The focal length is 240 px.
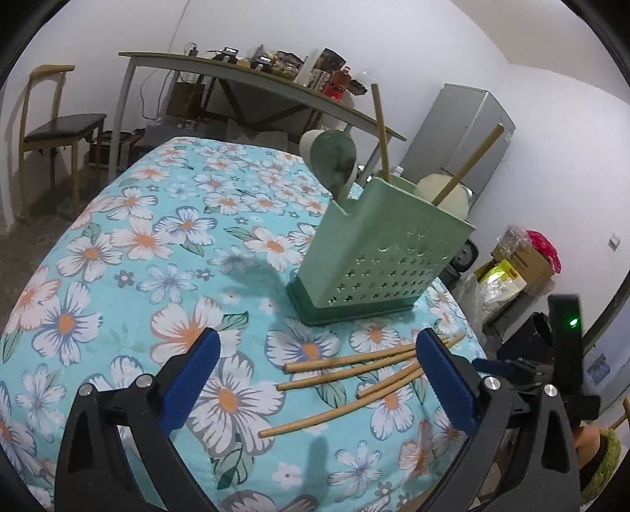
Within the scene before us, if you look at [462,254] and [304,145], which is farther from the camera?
[462,254]

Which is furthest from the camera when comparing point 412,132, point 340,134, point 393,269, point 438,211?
point 412,132

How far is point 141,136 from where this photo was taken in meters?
1.096

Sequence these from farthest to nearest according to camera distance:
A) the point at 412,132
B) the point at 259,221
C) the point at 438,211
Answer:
1. the point at 412,132
2. the point at 259,221
3. the point at 438,211

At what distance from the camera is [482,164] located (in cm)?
163.7

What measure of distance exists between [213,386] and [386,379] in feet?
0.470

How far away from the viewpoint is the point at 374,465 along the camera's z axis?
0.411ft

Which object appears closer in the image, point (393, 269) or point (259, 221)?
point (393, 269)

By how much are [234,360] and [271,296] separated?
0.076 m

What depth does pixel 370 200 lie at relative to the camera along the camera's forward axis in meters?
0.153

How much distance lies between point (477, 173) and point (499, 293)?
3.692 feet

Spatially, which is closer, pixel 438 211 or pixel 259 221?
pixel 438 211

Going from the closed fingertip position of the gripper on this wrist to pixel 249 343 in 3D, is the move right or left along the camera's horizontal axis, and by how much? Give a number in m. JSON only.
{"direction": "left", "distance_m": 0.048}

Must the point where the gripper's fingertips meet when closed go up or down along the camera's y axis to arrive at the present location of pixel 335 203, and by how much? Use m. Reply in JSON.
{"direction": "up", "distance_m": 0.083}

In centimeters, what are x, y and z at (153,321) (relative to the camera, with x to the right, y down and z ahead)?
(-11.5, 4.0, 14.0)

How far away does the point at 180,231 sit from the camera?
0.223 m

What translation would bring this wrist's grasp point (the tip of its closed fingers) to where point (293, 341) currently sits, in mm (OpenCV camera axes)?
(-17, 26, 54)

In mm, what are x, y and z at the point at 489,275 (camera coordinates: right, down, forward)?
(1209, 73, 1368)

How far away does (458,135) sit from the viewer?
1.513m

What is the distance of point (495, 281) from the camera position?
4.268ft

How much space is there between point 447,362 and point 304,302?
15.0 centimetres

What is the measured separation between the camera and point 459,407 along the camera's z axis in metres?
0.063

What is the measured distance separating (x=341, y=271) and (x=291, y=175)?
0.380 m

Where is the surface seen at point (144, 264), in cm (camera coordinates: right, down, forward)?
(-14.6, -0.1, 17.0)

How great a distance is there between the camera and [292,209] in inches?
14.57

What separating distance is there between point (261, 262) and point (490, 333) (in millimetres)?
1961

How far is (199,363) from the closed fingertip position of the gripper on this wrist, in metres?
0.065
